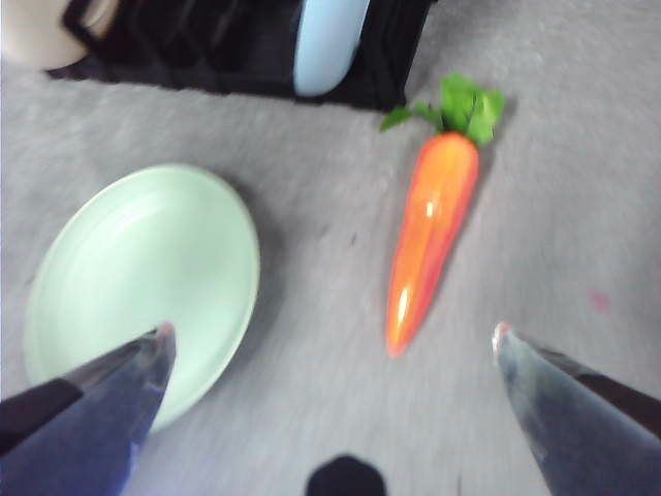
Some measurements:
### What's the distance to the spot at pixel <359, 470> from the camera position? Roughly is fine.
approximately 29 cm

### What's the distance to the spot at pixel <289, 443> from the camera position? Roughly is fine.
approximately 30 cm

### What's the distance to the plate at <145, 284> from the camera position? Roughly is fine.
approximately 38 cm

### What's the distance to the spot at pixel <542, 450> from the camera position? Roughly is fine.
approximately 11 cm

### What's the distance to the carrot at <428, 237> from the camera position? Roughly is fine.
approximately 29 cm

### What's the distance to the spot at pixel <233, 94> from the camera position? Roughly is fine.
approximately 42 cm

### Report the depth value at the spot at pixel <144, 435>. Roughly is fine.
approximately 11 cm

